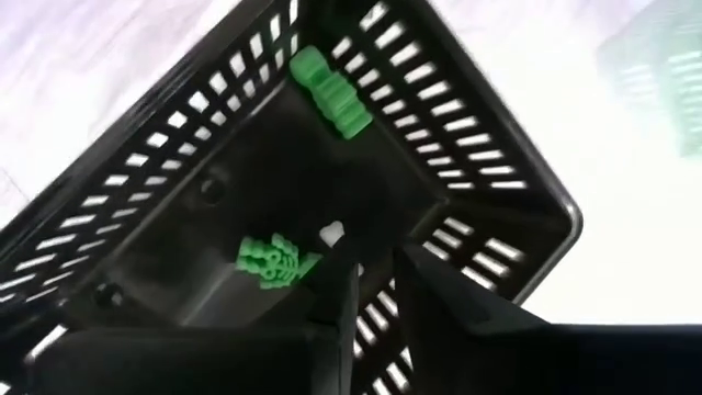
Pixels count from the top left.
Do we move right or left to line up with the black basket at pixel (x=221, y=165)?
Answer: Left
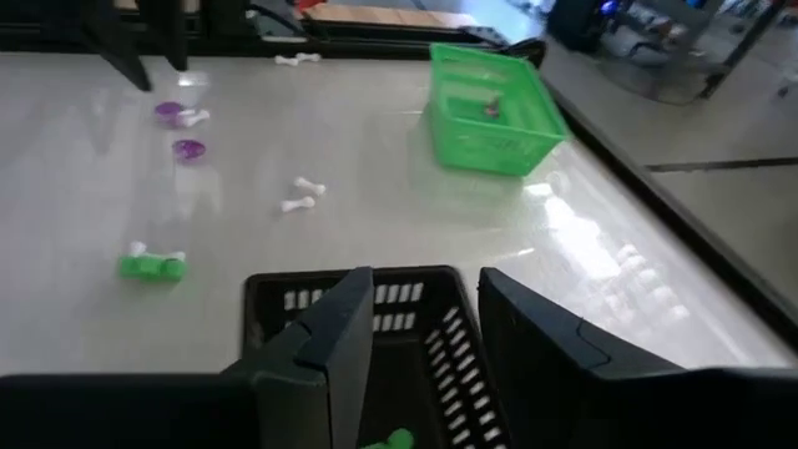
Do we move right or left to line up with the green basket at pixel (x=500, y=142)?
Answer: Right
